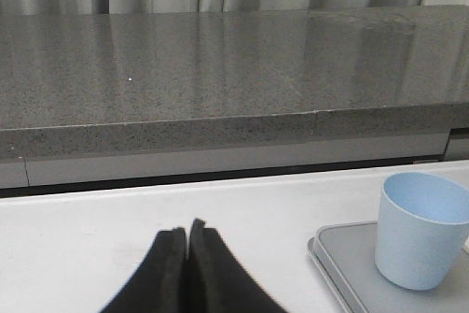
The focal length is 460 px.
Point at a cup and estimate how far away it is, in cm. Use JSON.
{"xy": [414, 262], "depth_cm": 37.7}
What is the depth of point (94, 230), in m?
0.53
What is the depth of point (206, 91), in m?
0.65
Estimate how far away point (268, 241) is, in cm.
51.3
